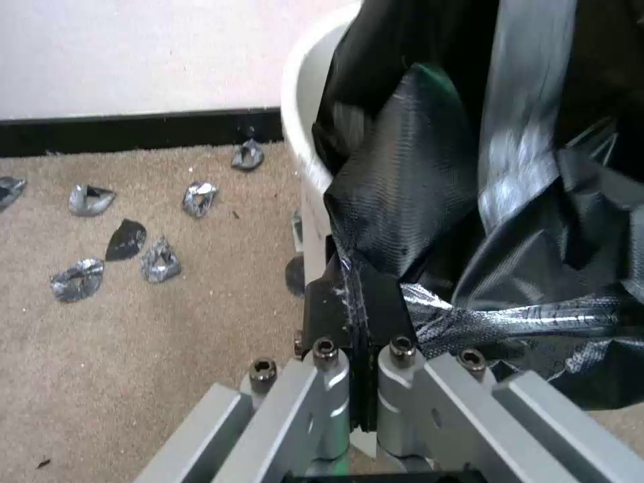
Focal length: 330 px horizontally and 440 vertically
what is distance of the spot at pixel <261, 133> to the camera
I'd say 61.1 cm.
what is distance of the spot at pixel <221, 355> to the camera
I'd say 40.5 cm.
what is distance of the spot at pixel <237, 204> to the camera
I'd say 53.7 cm.
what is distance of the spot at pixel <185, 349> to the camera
I'd say 40.6 cm.
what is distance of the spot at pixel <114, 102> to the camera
I'd say 53.6 cm.
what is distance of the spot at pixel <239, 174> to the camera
I'd say 57.4 cm.
